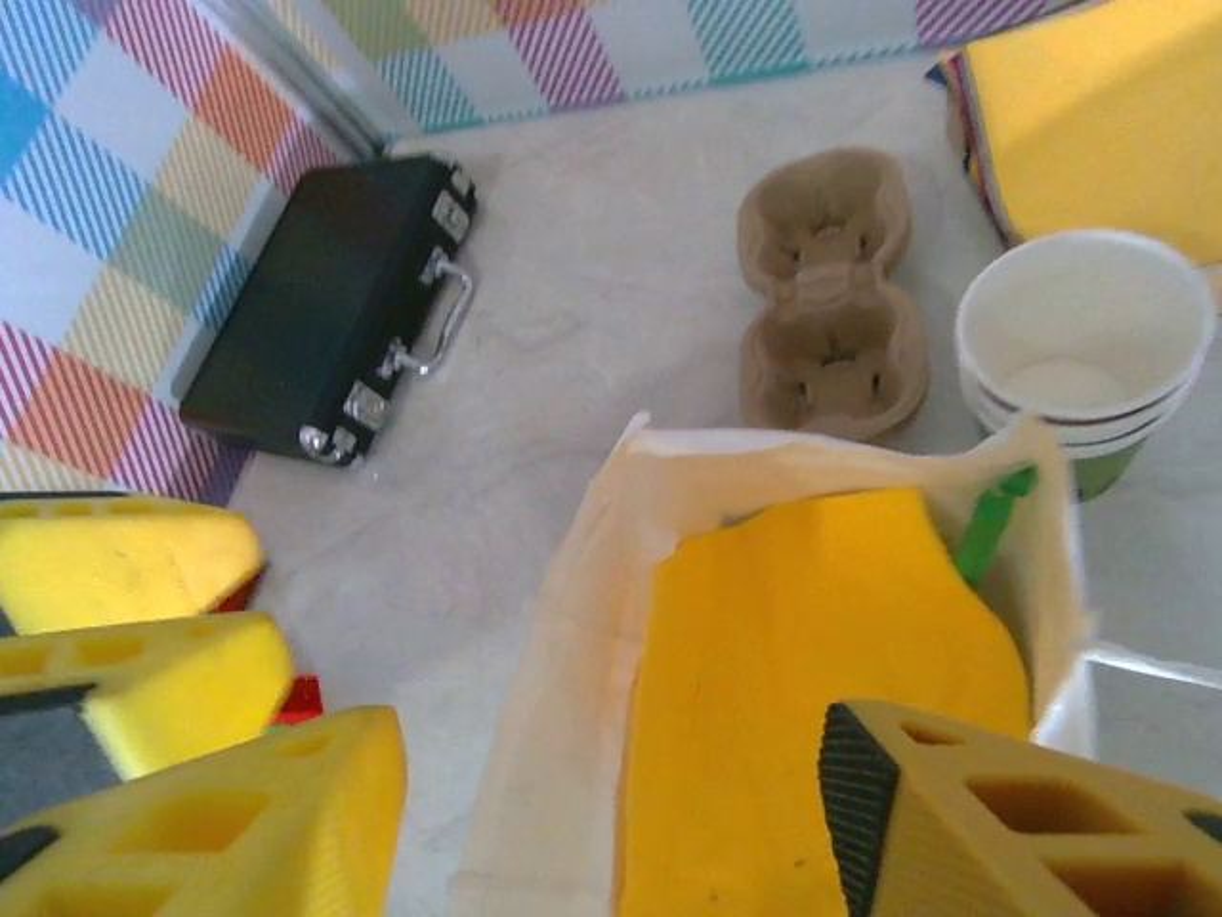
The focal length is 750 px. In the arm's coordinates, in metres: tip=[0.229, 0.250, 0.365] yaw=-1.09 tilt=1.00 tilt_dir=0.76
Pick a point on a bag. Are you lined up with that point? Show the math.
Bag: at (541, 845)
Where the gripper would land, going straight down: (898, 825)
Gap right in the picture: about -0.074 m
Gap up in the picture: about -0.010 m
Picture right, in the arm's axes = (cos(yaw), sin(yaw)) = (cos(-1.09), sin(-1.09)) = (0.462, -0.887)
Picture up, in the arm's axes = (-sin(yaw), cos(yaw)) = (0.887, 0.462)
Move = gap right * picture right + gap up * picture up = -0.074 * (0.462, -0.887) + (-0.010) * (0.887, 0.462) = (-0.043, 0.061) m
Goal = tip + move = (0.229, 0.250) + (-0.043, 0.061) = (0.186, 0.311) m
Length of the move = sqrt((-0.043)^2 + 0.061^2) = 0.075 m
Lined up (within 0.02 m)? 0.075 >= 0.02, so no
